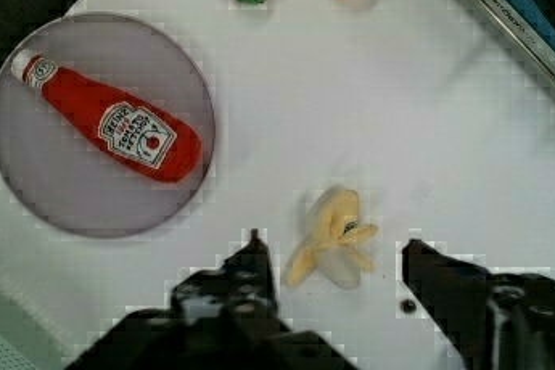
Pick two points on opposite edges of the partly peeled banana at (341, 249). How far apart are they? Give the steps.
True size ~ 7.8 cm
Endpoints: (308, 232), (371, 264)
Size in the image = sqrt((371 - 308)**2 + (264 - 232)**2) = 71 px
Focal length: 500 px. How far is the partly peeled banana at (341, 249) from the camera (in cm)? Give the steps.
Depth = focal length * true size / size in the image = 500 * 7.8 / 71 = 54.9 cm
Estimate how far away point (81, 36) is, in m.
0.561
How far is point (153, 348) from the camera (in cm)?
9.5
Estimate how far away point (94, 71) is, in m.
0.557
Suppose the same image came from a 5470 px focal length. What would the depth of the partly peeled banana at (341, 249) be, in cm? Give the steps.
Depth = focal length * true size / size in the image = 5470 * 7.8 / 71 = 600.9 cm
